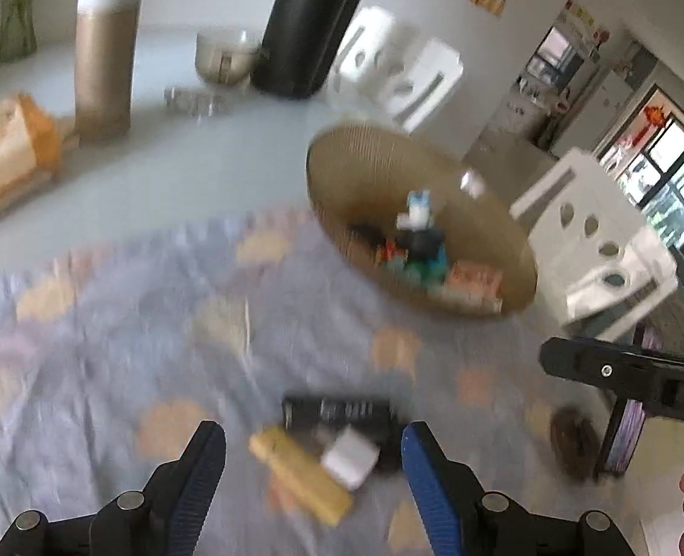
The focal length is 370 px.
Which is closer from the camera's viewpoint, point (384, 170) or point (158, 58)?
point (384, 170)

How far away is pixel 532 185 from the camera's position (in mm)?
3324

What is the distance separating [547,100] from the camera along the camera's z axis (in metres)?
3.842

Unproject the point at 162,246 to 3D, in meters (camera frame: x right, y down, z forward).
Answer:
(-0.149, -0.030, 0.286)

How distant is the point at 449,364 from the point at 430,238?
0.129 m

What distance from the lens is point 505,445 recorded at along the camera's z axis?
295 mm

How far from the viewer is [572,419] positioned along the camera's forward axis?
0.337 metres

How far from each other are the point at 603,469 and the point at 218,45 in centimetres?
69.0

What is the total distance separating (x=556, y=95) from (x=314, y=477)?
206.33 inches

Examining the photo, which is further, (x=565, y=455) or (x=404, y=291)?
(x=565, y=455)

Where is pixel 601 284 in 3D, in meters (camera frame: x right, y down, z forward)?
(0.547, -0.008, 0.643)

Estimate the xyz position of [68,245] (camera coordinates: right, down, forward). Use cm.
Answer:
(-22.8, -3.6, 25.2)

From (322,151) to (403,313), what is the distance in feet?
0.569

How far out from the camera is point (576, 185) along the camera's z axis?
2.222ft

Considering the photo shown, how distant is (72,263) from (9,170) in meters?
0.123

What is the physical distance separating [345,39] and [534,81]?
159.05 inches

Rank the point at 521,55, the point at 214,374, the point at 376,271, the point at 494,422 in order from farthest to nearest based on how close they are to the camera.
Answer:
the point at 521,55
the point at 494,422
the point at 376,271
the point at 214,374

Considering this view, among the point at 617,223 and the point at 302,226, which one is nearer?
the point at 302,226

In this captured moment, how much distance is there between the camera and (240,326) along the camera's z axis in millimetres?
270

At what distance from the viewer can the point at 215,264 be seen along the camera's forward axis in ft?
0.973

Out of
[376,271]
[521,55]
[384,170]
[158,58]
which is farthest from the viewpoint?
[521,55]

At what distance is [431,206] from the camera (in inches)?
17.90

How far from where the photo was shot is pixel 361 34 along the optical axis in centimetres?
80.1
